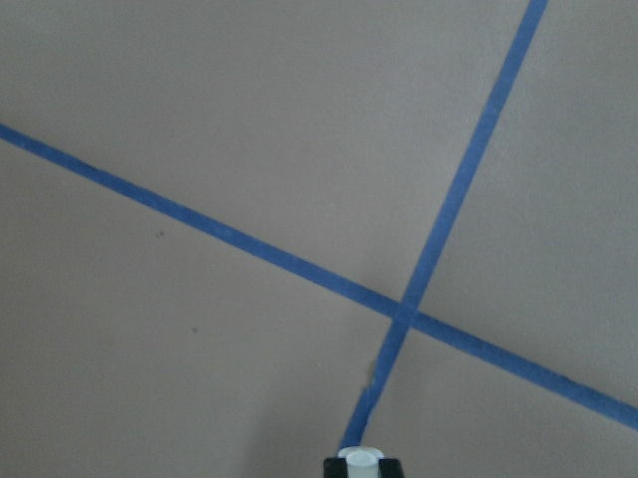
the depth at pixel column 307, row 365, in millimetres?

262 mm

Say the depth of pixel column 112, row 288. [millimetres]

293 mm

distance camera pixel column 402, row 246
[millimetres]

267 mm

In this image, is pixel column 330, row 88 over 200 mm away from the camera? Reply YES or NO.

YES

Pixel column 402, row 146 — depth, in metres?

0.28 m

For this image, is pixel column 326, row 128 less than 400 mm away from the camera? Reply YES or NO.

YES

